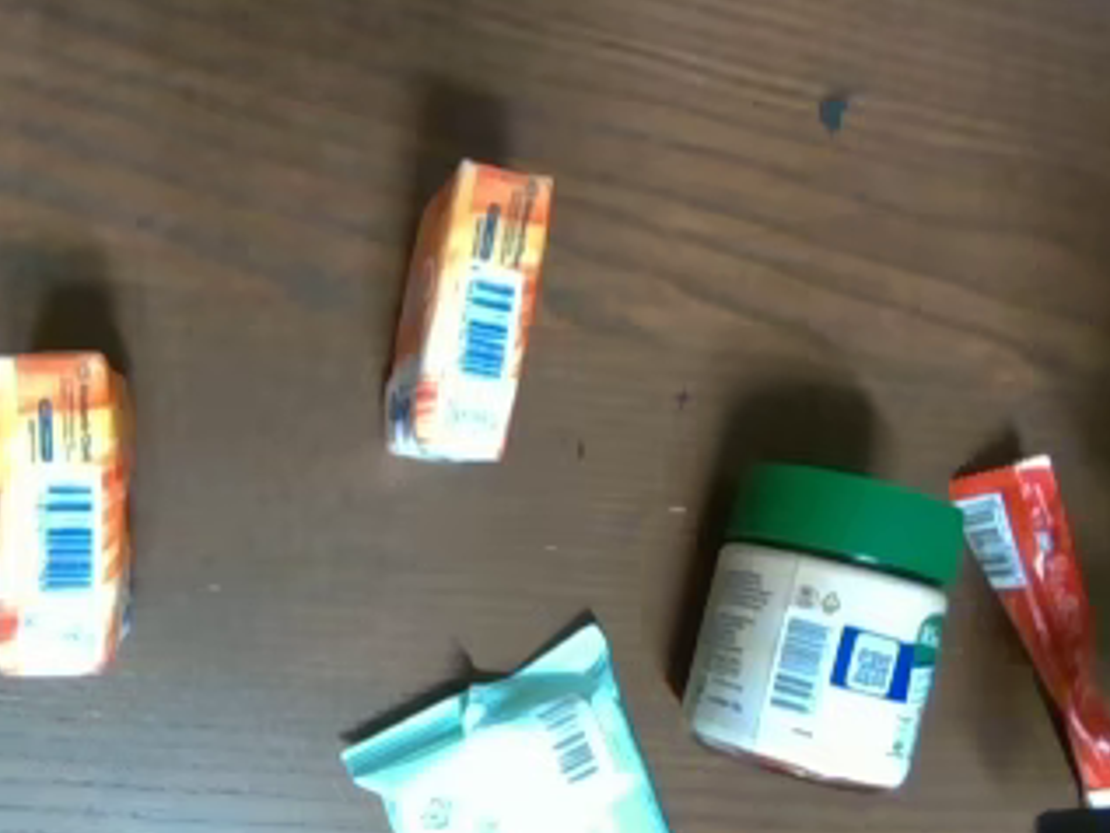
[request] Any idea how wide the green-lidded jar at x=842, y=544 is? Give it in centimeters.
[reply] 6.3
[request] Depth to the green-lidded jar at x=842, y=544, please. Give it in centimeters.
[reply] 31.0
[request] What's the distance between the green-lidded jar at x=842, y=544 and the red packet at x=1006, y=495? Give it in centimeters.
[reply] 10.5
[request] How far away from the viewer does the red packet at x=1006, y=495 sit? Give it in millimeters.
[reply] 380
